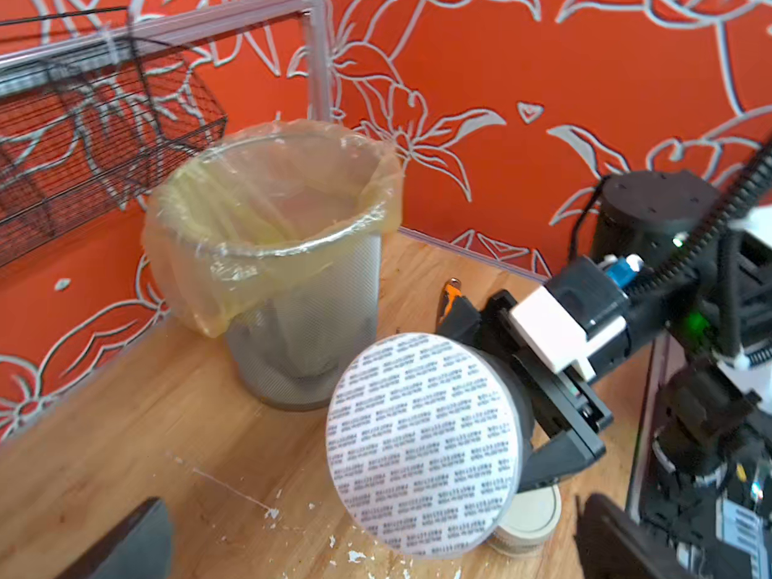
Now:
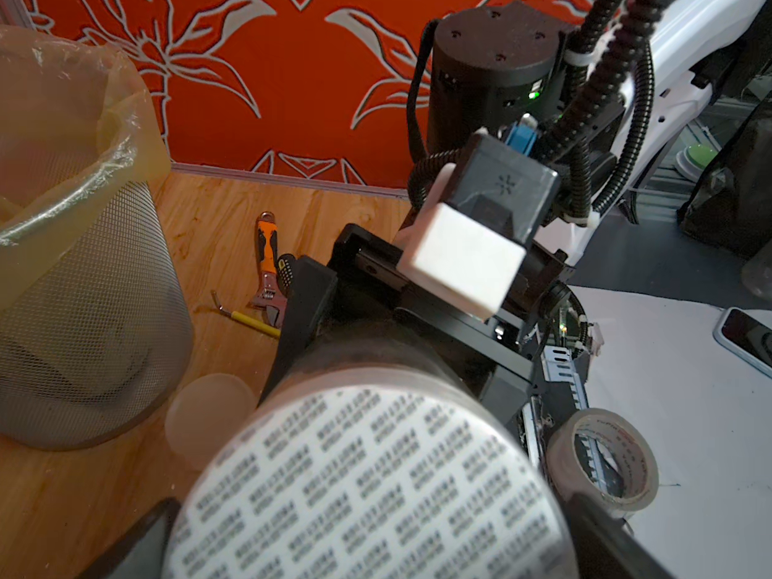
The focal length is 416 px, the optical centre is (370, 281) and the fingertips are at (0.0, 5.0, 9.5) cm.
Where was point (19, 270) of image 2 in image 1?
[304, 269]
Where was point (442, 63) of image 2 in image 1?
[604, 206]
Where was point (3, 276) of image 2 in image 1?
[296, 269]
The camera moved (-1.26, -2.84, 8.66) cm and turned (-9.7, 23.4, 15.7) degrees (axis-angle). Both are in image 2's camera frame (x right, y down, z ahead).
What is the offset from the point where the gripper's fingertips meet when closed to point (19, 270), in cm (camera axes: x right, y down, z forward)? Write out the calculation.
Match in image 1: (304, 269)
Lens distortion: small
Without the rotation = (304, 269) rotated by (9.7, -23.4, -15.7) degrees = (93, 238)
Shift in x = 93 - 19 = 74 px
Pixels from centre = 93 - 370 = -277 px
Depth = (focal length · move right - pixels from centre · move ahead) / shift = (416 · (-1.26) - (-277) · 8.66) / 74 = (-524.16 - (-2398.82)) / 74 = 1874.66 / 74 = 25.3 cm
Right of the camera = (x - centre x) · depth / focal length = (19 - 370) · 25.3 / 416 = -21.3 cm
Down from the camera = (y - centre y) · depth / focal length = (270 - 281) · 25.3 / 416 = -0.7 cm
Offset = (right, down, depth) - fingertips = (-21.3, -0.7, 25.3) - (0.0, 5.0, 9.5) = (-21.3, -5.7, 15.8) cm
If I closed now, would that point be between the fingertips? no
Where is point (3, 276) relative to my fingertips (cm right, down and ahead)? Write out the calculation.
Match in image 1: (296, 269)
Lens distortion: small
Without the rotation = (296, 269) rotated by (9.7, -23.4, -15.7) degrees = (82, 240)
Shift in x = 82 - 3 = 79 px
Pixels from centre = 82 - 370 = -288 px
Depth = (focal length · move right - pixels from centre · move ahead) / shift = (416 · (-1.26) - (-288) · 8.66) / 79 = (-524.16 - (-2494.08)) / 79 = 1969.92 / 79 = 24.9 cm
Right of the camera = (x - centre x) · depth / focal length = (3 - 370) · 24.9 / 416 = -22.0 cm
Down from the camera = (y - centre y) · depth / focal length = (276 - 281) · 24.9 / 416 = -0.3 cm
Offset = (right, down, depth) - fingertips = (-22.0, -0.3, 24.9) - (0.0, 5.0, 9.5) = (-22.0, -5.3, 15.4) cm
If I closed now, would that point be between the fingertips? no
